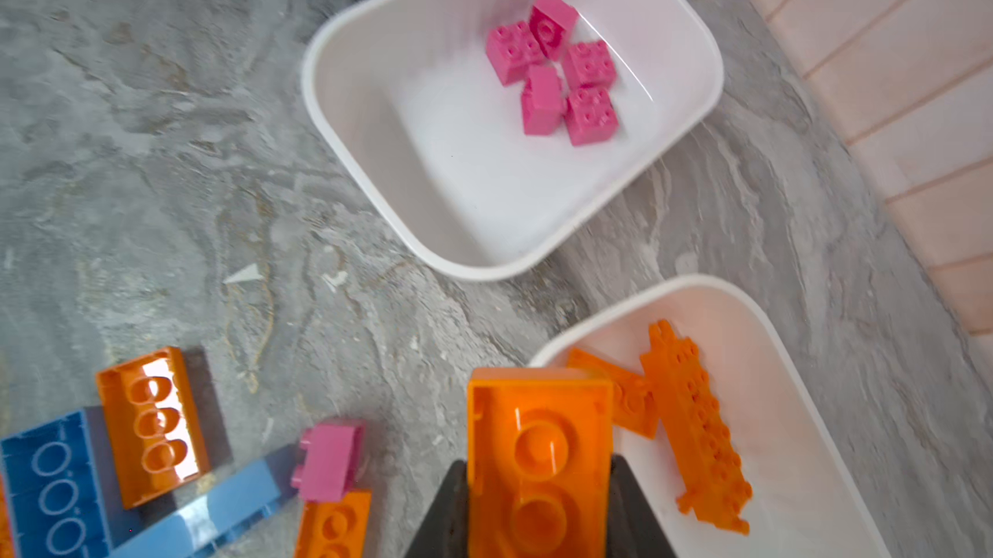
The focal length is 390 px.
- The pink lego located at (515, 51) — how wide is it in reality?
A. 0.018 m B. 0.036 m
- B. 0.036 m
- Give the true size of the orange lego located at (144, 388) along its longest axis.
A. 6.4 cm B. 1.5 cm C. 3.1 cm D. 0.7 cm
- A. 6.4 cm
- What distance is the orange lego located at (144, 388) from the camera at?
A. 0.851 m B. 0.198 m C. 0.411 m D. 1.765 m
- B. 0.198 m
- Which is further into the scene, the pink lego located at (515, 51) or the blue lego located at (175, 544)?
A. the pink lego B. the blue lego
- A. the pink lego
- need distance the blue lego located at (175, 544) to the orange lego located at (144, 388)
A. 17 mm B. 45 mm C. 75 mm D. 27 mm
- C. 75 mm
